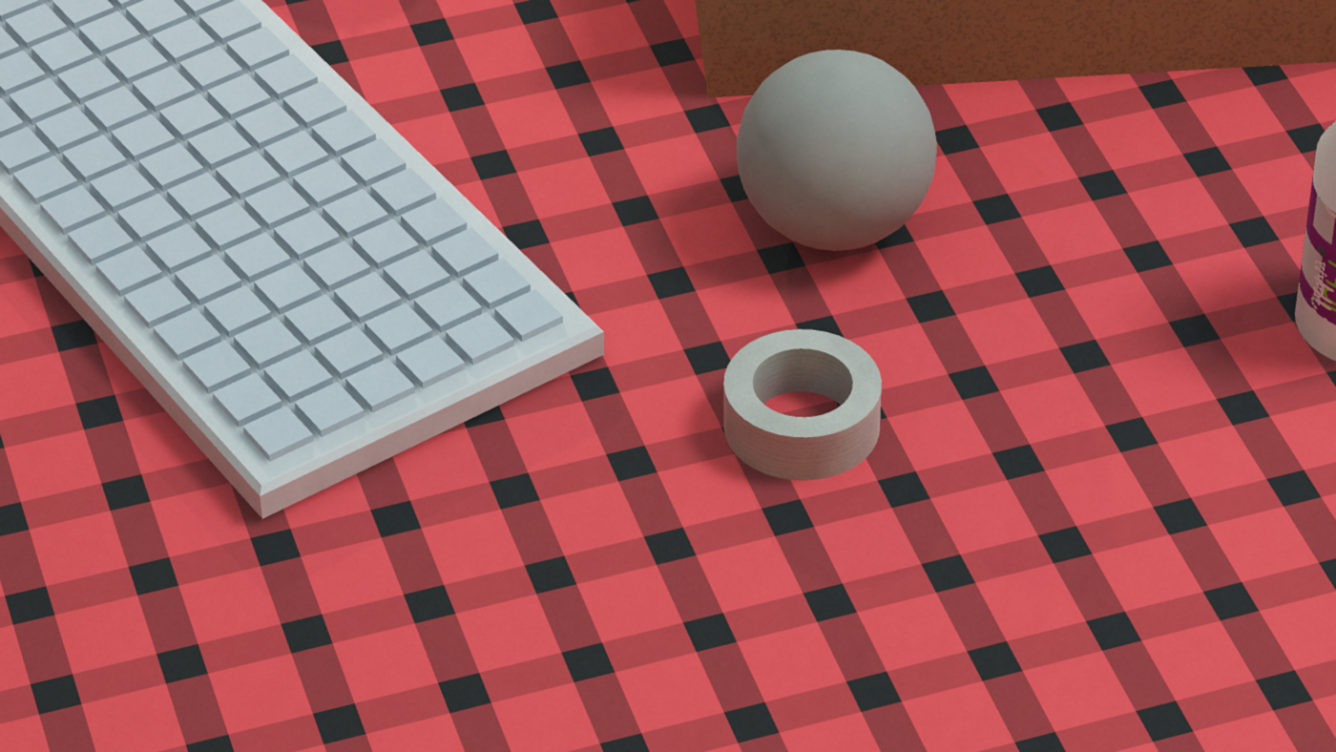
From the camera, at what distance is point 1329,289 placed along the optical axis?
1301 mm

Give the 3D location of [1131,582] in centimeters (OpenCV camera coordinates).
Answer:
(14.3, 6.4, 124.5)

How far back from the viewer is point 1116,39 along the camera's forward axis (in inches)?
55.75

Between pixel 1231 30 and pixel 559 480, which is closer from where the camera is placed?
pixel 559 480

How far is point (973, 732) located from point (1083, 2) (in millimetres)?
315

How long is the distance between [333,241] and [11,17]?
6.71 inches

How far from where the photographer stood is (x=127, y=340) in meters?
1.31

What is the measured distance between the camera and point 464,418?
129.7cm

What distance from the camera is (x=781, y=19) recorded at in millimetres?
1398

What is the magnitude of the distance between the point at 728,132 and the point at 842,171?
0.10m

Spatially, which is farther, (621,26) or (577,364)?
(621,26)

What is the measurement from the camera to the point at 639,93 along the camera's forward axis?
142.2cm

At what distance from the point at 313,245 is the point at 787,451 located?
18.2 cm

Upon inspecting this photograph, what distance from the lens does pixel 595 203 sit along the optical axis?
1.38m

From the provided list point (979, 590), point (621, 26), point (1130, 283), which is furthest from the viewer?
point (621, 26)

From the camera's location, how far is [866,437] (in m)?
1.28

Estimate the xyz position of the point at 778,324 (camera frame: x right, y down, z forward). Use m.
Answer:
(0.036, -0.017, 1.333)
